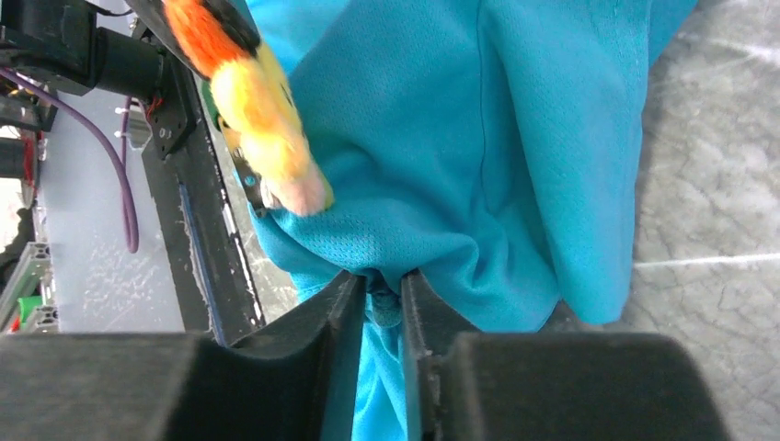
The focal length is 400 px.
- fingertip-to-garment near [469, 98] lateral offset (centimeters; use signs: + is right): 3.3
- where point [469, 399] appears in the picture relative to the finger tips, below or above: below
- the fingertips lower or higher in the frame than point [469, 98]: lower
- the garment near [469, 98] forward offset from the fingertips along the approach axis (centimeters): 5.0
